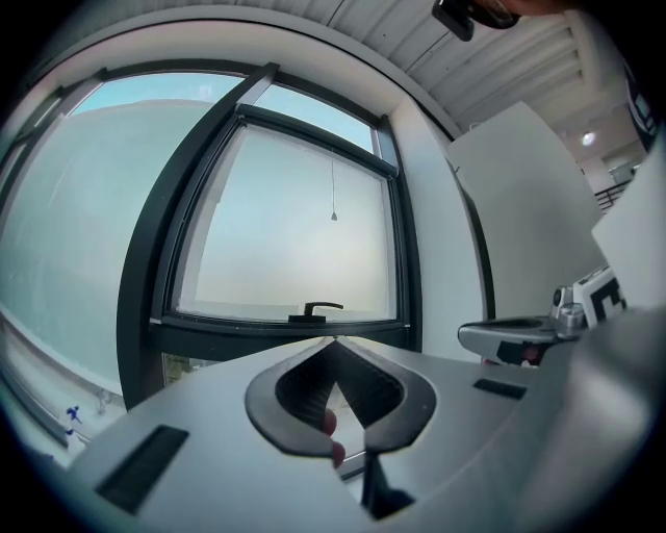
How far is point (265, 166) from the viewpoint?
525 mm

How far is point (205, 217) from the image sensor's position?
0.40m

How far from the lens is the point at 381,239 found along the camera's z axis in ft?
2.40

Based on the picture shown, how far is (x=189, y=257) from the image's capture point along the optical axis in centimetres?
35.6

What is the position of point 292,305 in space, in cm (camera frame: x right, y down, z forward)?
(-12.8, 13.0, 47.8)

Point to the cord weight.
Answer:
(334,216)

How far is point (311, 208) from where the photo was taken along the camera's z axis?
585 millimetres

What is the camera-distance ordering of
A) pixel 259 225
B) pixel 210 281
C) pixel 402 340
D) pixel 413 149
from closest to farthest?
pixel 210 281
pixel 259 225
pixel 402 340
pixel 413 149

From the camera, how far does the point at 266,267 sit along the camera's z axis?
0.47m

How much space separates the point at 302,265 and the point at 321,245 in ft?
0.36

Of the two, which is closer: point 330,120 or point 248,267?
point 248,267

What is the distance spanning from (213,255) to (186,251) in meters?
0.08

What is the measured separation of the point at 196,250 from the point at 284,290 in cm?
29.4

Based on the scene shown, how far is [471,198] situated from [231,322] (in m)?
0.88

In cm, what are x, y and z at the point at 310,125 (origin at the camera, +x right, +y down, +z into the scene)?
(-9.9, -59.7, 54.1)

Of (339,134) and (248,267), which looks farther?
(339,134)

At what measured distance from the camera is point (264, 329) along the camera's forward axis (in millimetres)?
373

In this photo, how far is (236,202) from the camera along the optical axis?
1.484ft
